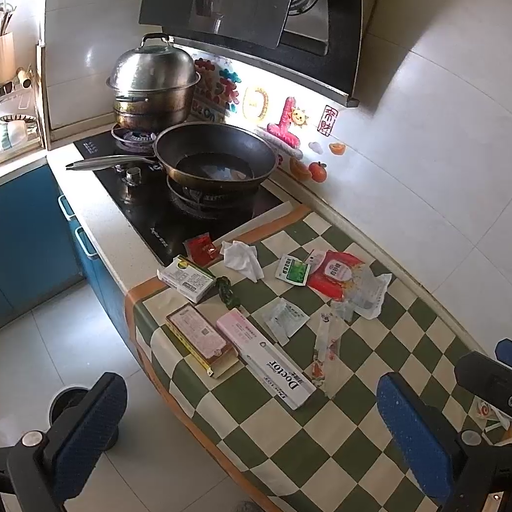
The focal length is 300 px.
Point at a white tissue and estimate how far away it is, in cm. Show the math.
Position in the image: (239, 256)
Opposite edges: (222, 247), (261, 268)
Apparent size = sqrt((261 - 222)^2 + (268 - 247)^2) = 44 px
True size ≈ 9.6 cm
Depth = focal length * true size / apparent size = 300 * 9.6 / 44 = 65.5 cm
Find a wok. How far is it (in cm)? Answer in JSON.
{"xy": [206, 156], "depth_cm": 79.4}
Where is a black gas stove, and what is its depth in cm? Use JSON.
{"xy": [165, 212], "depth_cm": 73.2}
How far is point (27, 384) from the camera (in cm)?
101.3
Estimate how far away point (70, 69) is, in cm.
70.3
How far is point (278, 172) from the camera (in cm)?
88.0
